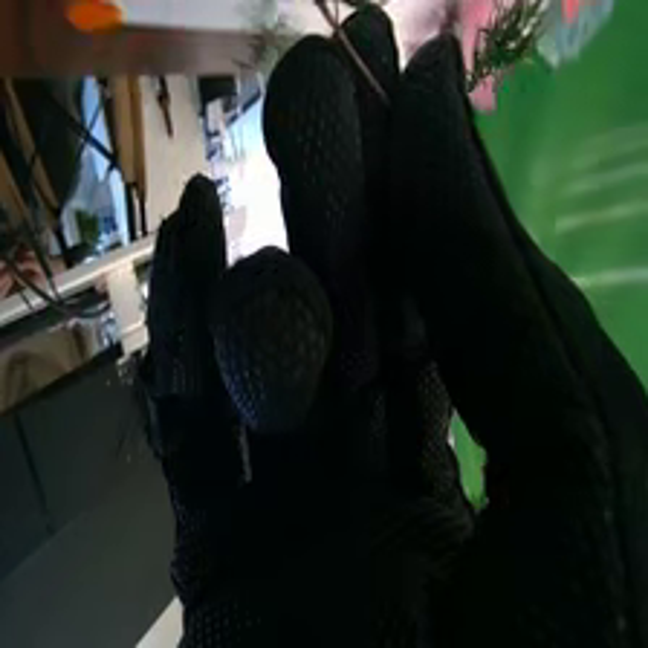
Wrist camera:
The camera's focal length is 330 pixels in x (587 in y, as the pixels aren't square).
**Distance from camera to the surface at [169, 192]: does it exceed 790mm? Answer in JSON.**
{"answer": true}

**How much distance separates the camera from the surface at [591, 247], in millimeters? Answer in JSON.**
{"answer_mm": 1058}

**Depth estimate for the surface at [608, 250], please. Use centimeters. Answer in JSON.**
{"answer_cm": 103.4}

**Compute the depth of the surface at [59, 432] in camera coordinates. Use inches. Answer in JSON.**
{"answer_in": 26.1}

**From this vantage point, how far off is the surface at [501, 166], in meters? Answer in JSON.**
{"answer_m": 1.160}

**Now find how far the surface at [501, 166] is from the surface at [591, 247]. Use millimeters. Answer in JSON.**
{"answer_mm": 314}

